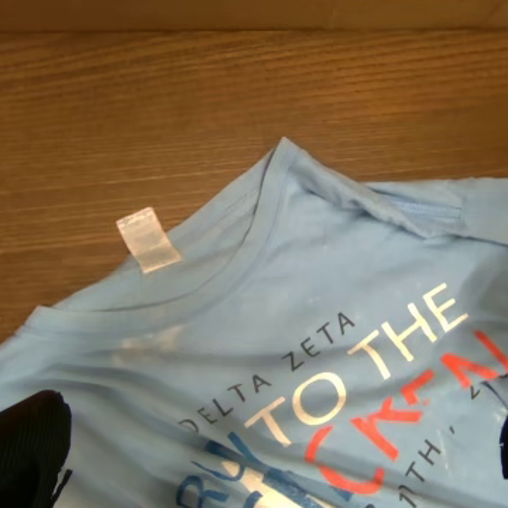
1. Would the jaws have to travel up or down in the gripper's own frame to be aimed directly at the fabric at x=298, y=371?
Down
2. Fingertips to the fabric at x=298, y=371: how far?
Roughly 0.228m
